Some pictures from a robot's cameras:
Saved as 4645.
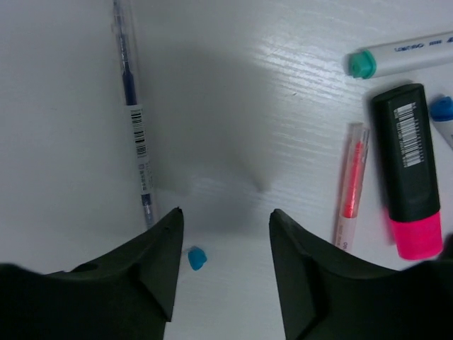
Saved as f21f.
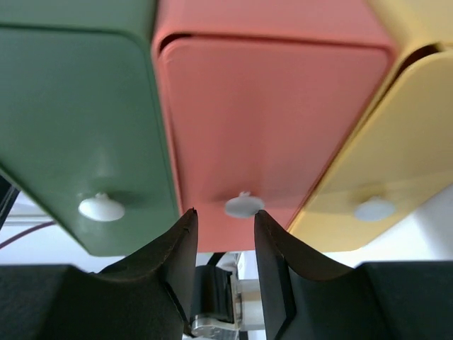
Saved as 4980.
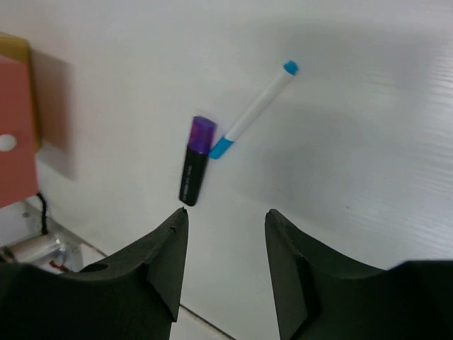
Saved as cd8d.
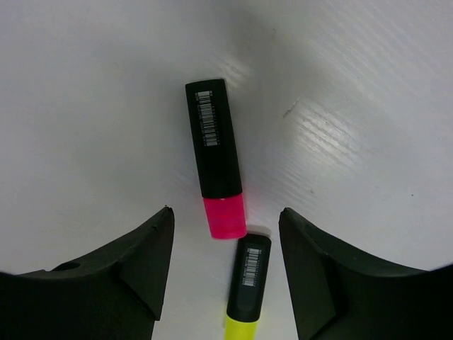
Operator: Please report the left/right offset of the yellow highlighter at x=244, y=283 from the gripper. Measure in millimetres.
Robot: right by 12
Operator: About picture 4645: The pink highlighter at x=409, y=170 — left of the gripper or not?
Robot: Nope
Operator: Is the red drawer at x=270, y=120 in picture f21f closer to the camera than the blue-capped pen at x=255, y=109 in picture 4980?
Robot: Yep
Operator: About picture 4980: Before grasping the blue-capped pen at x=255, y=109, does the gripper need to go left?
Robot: Nope
